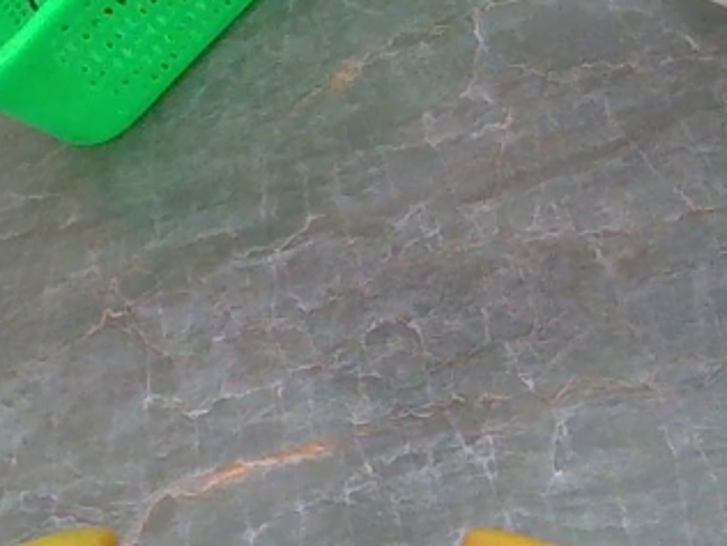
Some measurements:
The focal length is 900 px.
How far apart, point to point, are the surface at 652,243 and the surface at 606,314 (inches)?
1.1
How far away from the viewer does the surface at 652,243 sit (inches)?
12.0
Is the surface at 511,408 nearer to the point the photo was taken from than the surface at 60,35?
Yes
